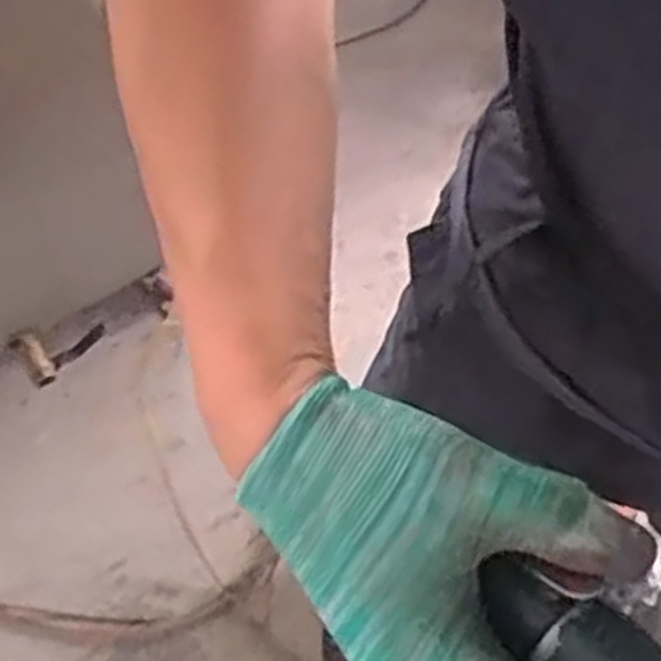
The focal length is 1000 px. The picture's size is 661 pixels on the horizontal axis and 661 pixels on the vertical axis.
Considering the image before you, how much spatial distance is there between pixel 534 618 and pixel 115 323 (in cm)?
112.3

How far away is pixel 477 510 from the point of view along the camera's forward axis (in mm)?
324

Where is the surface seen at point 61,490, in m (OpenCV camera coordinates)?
(-0.358, 0.211, 1.333)

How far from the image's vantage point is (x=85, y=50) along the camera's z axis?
0.903 m

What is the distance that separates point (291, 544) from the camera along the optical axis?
34.4 cm

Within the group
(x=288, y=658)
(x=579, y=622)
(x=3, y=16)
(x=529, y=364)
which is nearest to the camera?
(x=579, y=622)

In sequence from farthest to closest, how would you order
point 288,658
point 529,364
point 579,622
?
point 288,658
point 529,364
point 579,622

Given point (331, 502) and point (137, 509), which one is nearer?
point (331, 502)

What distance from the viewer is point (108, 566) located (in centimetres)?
132.1

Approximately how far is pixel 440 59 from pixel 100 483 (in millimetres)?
885

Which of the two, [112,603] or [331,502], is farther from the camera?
[112,603]

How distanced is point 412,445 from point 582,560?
64 millimetres

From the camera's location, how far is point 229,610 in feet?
4.253

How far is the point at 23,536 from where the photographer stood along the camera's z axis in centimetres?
131.0

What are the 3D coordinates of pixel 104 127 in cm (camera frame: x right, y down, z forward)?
(-23.0, -20.6, 100.2)

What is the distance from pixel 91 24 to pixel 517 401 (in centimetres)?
56.8

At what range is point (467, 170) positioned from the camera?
20.89 inches

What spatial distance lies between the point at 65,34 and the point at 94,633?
0.773 meters

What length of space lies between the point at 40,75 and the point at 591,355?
610 millimetres

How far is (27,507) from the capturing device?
4.331ft

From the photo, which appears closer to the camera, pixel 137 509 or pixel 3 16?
pixel 3 16

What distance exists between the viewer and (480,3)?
5.536 feet

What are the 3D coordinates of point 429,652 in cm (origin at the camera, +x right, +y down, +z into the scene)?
(3.1, 10.0, 31.7)
